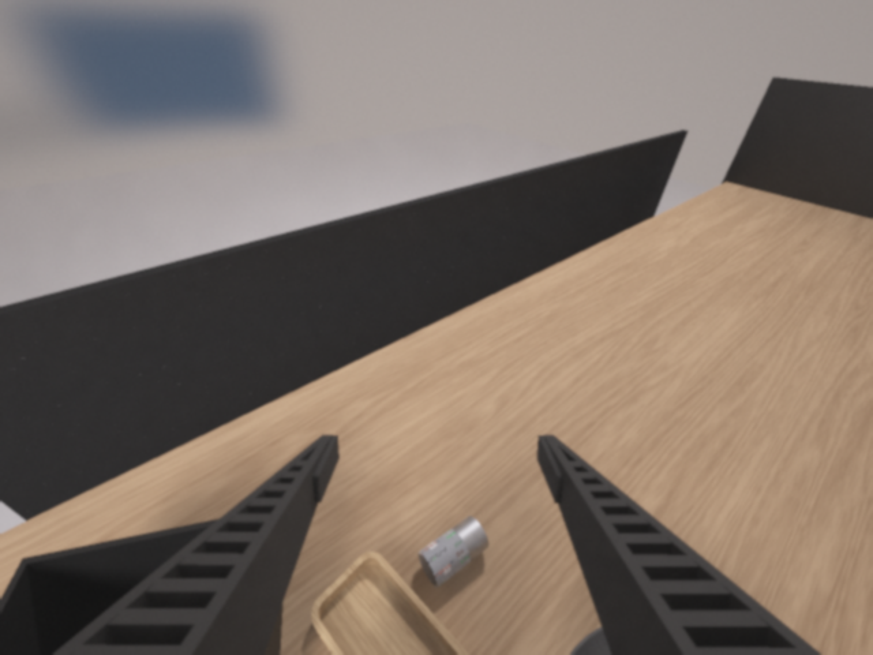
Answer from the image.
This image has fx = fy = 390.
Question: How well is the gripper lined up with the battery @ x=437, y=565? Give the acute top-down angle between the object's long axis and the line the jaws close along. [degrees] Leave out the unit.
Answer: 35

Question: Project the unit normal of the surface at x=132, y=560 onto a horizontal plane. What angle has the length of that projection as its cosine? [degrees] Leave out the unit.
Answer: 0

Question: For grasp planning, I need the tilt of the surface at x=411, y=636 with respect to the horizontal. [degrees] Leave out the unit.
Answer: 0

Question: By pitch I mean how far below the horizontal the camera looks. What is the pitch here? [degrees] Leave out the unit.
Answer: 38

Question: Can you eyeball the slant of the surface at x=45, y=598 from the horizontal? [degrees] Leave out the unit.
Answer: 90

